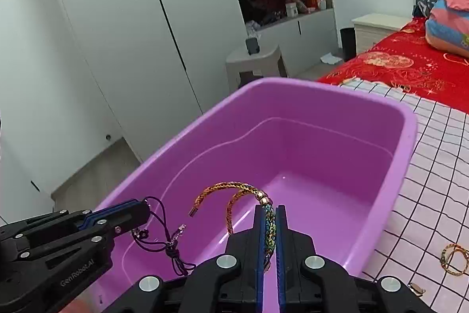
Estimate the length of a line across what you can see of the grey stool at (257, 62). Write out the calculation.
Real size ~ 31.8 cm
Endpoints: (226, 71), (281, 56)
Apparent size = sqrt((281 - 226)**2 + (71 - 56)**2) = 57 px
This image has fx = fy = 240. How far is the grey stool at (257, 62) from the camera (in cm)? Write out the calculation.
Distance = focal length * real size / apparent size = 240 * 31.8 / 57 = 133.9 cm
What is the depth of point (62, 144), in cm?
144.4
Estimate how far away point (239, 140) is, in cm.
37.0
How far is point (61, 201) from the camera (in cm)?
144.7
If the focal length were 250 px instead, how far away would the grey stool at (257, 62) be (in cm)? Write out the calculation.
Distance = focal length * real size / apparent size = 250 * 31.8 / 57 = 139.5 cm
